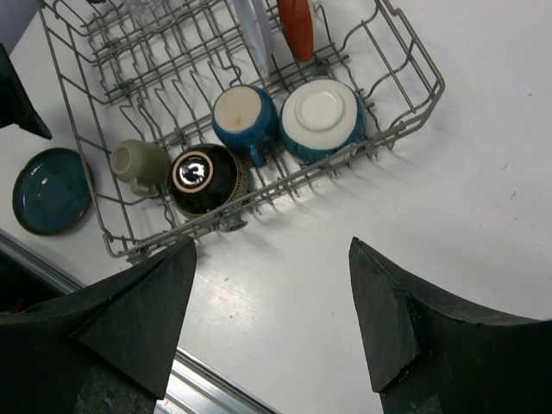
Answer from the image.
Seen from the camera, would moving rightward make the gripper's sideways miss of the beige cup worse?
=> yes
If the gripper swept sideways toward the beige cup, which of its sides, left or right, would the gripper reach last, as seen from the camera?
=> left
